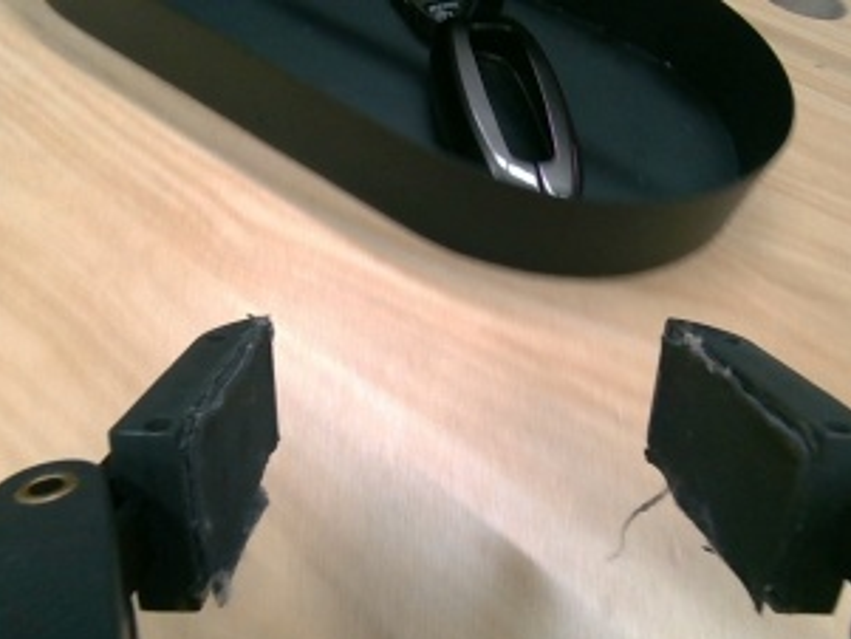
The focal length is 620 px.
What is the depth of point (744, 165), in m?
0.21
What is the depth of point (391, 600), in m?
0.12
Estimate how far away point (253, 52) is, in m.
0.17
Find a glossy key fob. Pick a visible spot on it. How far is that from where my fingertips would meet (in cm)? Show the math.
Where the fingertips would meet: at (463, 374), depth ~ 11.2 cm
Glossy key fob: at (501, 111), depth ~ 19.2 cm
Ahead = object depth - fingertip depth = 19.2 - 11.2 = 8.0 cm
Right of the fingertips ~ 1.9 cm
Down from the fingertips ~ -7.8 cm
Straight-line distance = sqrt(ahead**2 + right**2 + down**2) = sqrt(8.0**2 + 1.9**2 + (-7.8)**2) = 11.3 cm
